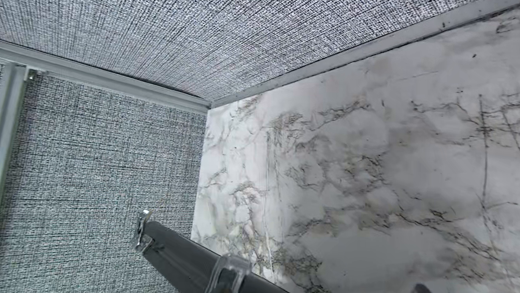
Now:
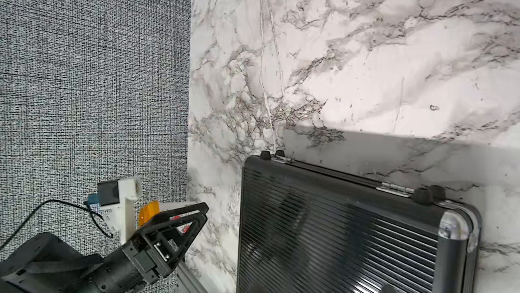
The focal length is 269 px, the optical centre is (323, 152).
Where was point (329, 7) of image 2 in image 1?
[326, 178]
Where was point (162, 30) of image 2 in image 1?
[177, 147]
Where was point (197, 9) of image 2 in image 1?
[211, 133]
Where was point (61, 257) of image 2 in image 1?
moved
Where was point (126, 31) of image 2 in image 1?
[145, 151]
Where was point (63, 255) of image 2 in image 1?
moved
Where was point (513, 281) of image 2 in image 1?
out of view
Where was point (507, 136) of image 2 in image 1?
out of view
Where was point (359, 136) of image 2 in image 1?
out of view
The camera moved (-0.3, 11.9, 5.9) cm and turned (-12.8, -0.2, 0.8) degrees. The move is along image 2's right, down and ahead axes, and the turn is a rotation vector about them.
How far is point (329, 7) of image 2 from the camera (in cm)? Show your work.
Same point in image 1: (326, 178)
Lens distortion: small, but non-square pixels can throw off triangulation
Depth ≈ 34.6 cm
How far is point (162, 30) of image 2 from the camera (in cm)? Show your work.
Same point in image 1: (177, 147)
Lens distortion: small, but non-square pixels can throw off triangulation
Depth ≈ 69.6 cm
